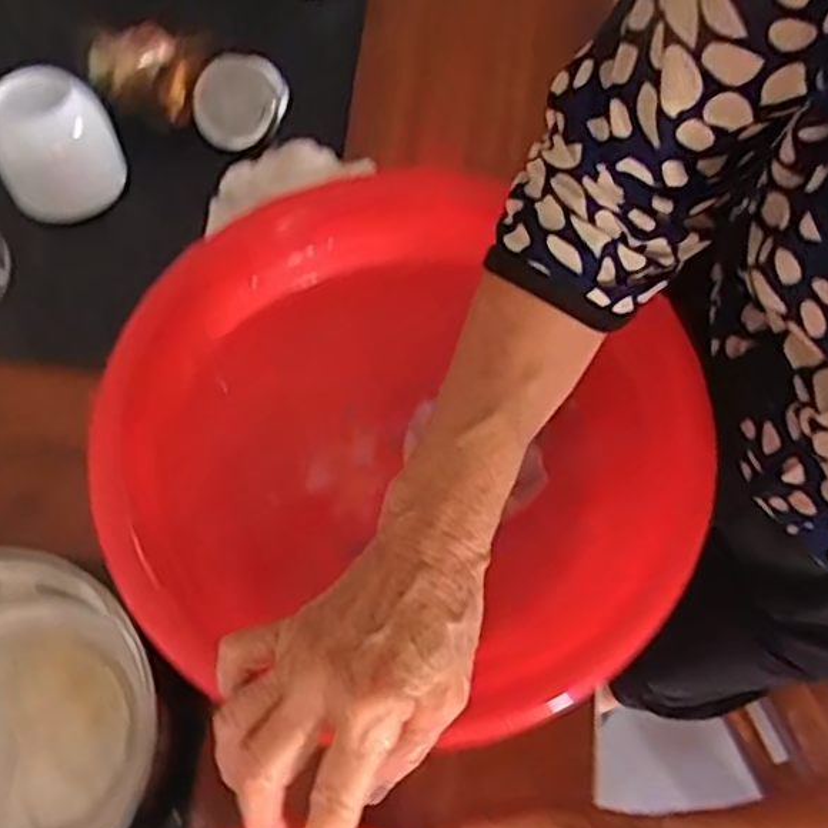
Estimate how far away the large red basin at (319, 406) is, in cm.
45.8
